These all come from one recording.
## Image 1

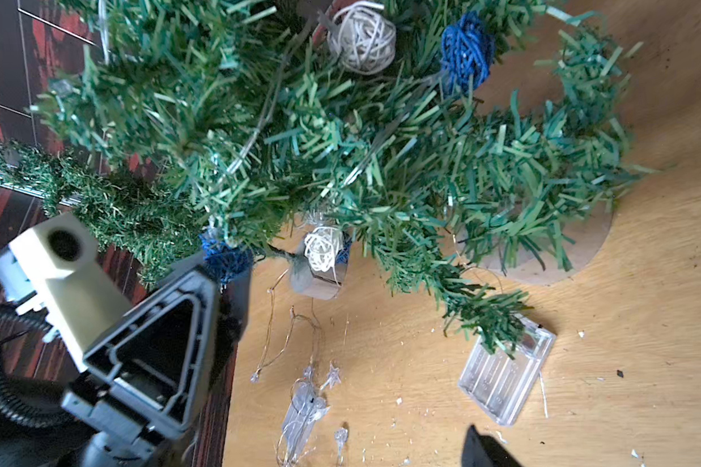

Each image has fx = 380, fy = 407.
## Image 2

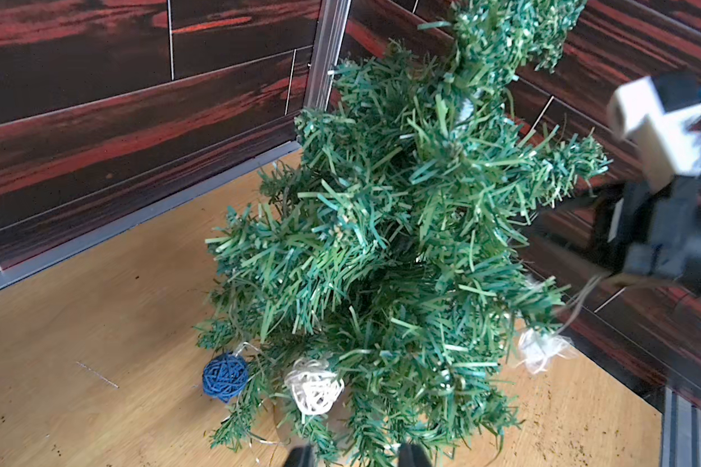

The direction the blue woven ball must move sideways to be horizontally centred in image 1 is left.
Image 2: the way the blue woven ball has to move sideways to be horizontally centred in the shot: right.
